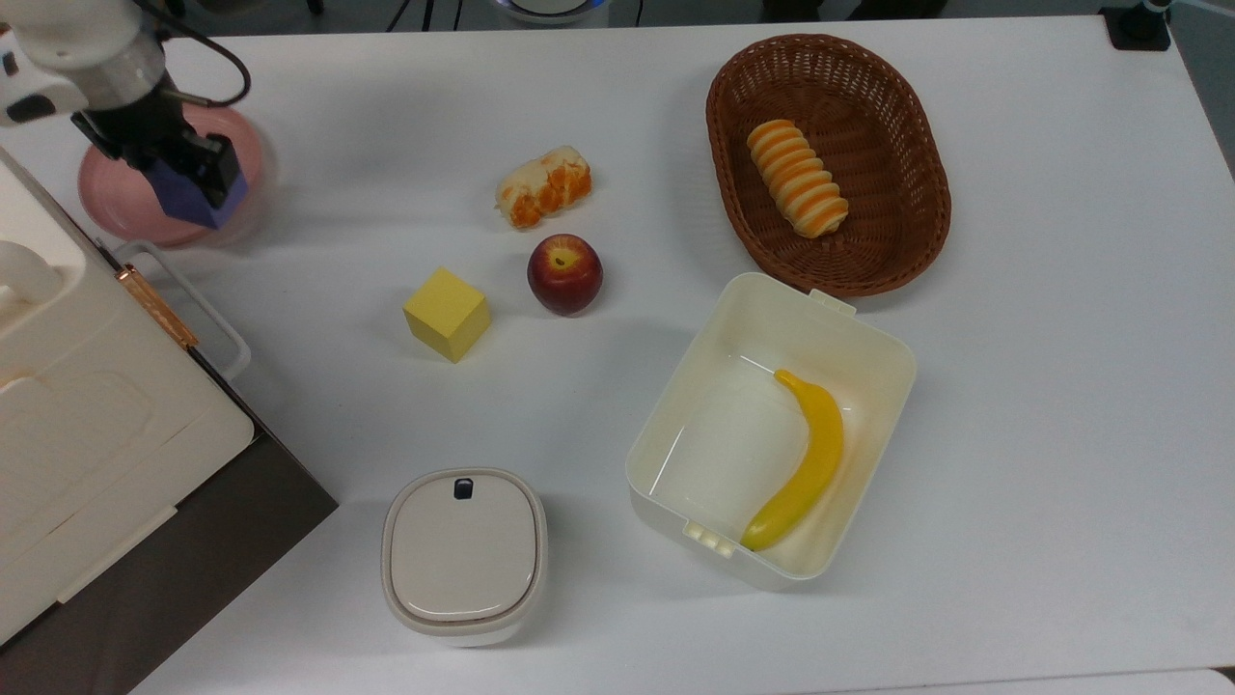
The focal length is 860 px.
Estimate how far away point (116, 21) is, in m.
0.617
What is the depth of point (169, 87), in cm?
70.3
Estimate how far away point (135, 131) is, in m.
0.699
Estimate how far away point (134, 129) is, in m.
0.696
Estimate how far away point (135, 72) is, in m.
0.650
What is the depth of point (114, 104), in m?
0.659
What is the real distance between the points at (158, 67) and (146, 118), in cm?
4.5
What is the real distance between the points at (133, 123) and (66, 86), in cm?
6.4
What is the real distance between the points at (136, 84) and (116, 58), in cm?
3.0
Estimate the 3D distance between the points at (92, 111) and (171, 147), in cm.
7.6
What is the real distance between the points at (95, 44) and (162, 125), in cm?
10.4
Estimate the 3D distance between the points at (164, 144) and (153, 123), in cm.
4.4
